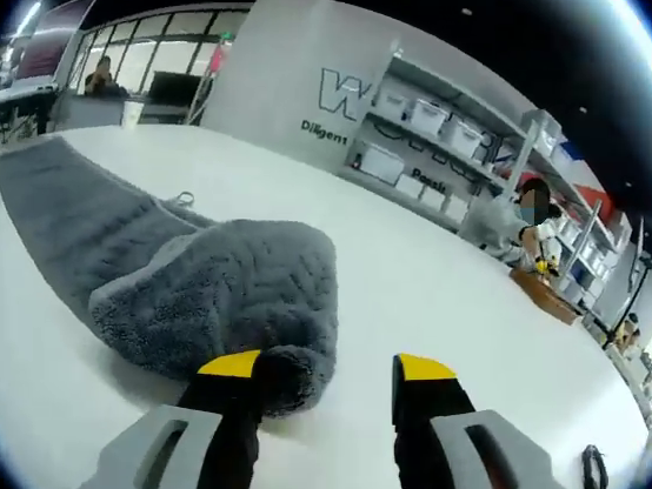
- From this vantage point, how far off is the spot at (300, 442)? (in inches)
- 3.7 inches.
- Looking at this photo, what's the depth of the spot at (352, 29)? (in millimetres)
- 1469 millimetres.
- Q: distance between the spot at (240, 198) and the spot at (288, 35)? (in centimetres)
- 201.4 centimetres.
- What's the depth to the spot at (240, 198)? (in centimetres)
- 44.6 centimetres.
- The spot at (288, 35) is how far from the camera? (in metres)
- 1.540 metres.
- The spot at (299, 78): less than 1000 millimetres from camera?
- No.
